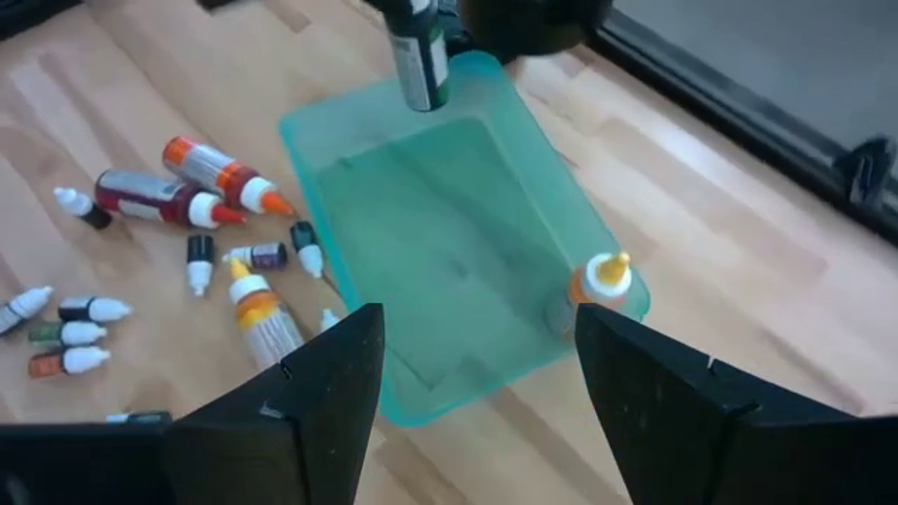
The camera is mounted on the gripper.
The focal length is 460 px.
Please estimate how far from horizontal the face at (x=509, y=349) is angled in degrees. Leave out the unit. 0
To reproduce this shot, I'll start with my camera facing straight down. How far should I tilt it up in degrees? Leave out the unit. 25
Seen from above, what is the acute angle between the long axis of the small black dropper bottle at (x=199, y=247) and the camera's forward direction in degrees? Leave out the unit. 12
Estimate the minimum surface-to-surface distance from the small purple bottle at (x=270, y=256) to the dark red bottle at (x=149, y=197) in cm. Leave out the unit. 2.2
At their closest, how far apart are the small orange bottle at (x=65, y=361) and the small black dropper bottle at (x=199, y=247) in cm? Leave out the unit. 7.0
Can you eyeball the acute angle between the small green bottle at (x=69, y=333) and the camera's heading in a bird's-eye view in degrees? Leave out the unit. 83
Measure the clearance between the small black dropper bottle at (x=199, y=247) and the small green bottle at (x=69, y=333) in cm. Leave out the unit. 6.6
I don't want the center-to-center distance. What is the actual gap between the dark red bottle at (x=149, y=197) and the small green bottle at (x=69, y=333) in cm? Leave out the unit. 8.5
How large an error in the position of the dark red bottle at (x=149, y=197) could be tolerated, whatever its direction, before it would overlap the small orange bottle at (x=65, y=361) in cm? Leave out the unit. 10.1
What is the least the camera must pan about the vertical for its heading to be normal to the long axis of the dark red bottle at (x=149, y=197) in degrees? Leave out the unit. 12
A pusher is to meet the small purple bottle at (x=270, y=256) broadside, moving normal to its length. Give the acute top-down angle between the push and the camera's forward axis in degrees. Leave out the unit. 2
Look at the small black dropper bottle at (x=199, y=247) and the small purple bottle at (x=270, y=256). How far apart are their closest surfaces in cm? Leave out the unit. 0.9
